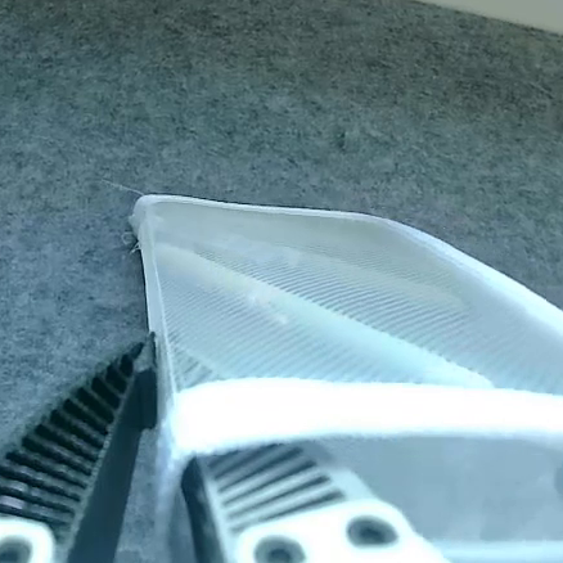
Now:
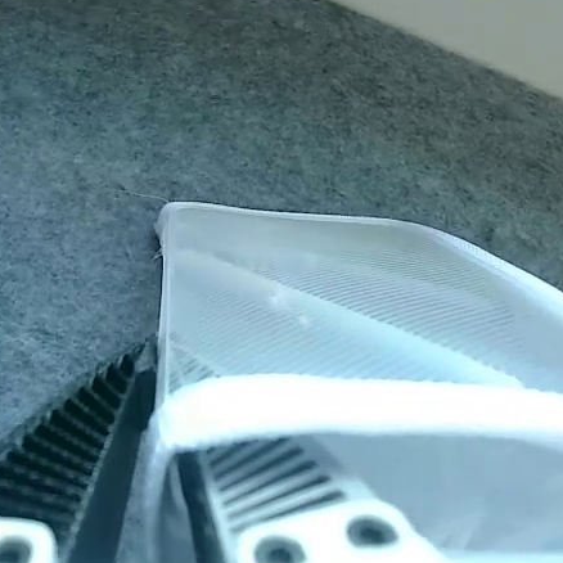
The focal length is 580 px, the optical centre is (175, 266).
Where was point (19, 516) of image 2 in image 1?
on the gripper
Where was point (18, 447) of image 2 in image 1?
on the gripper
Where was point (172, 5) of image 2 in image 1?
out of view
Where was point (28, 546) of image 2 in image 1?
on the gripper
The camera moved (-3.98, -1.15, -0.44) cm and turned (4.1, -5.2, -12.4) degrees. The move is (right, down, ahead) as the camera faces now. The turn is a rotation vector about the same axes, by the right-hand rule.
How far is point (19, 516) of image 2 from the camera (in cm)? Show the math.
Same point in image 1: it moves with the camera, so can't triangulate
Depth: about 8.3 cm
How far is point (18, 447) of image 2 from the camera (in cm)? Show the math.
Same point in image 1: it moves with the camera, so can't triangulate
Depth: about 9.7 cm
